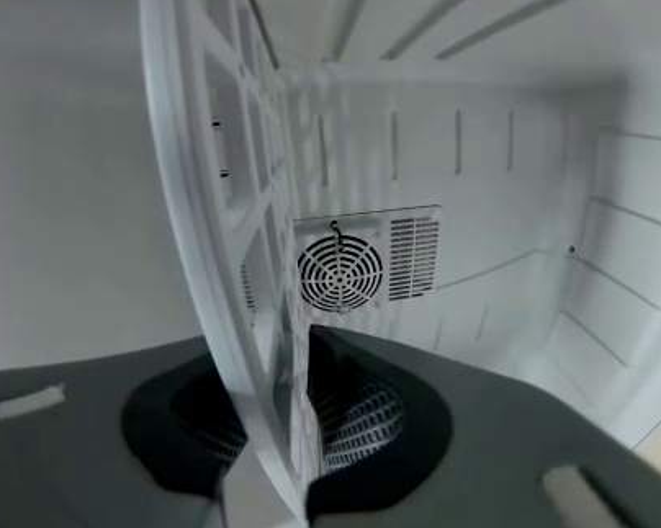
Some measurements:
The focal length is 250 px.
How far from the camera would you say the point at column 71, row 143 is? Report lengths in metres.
0.136 metres
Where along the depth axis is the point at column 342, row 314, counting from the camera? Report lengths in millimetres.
254 millimetres
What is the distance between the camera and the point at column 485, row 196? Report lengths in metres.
0.222 metres
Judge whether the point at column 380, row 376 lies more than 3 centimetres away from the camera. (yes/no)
Yes
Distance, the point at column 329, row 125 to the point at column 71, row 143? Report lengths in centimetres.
24.3 centimetres
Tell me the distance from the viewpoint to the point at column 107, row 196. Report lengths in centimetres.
16.9 centimetres
